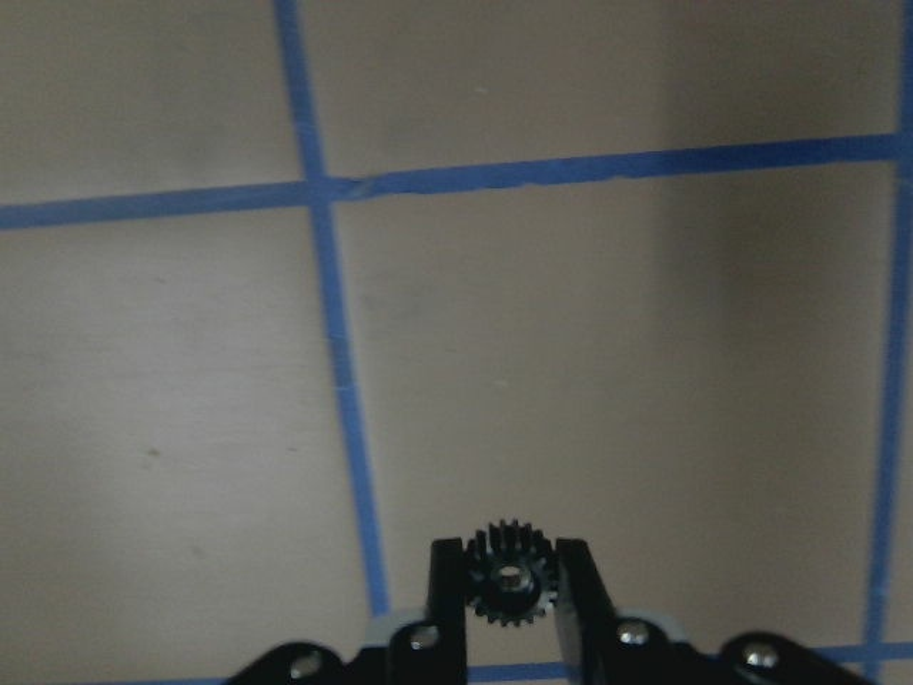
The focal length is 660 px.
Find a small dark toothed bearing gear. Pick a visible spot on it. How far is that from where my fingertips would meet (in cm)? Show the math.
Where the fingertips would meet: at (508, 581), depth ~ 16.0 cm
Small dark toothed bearing gear: at (511, 562), depth ~ 14.2 cm
Ahead = object depth - fingertip depth = 14.2 - 16.0 = -1.8 cm
Right of the fingertips ~ -0.1 cm
Down from the fingertips ~ -1.0 cm
Straight-line distance = sqrt(ahead**2 + right**2 + down**2) = sqrt((-1.8)**2 + (-0.1)**2 + (-1.0)**2) = 2.1 cm
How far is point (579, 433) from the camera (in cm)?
29.0
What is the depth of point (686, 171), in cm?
26.0
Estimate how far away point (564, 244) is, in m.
0.269
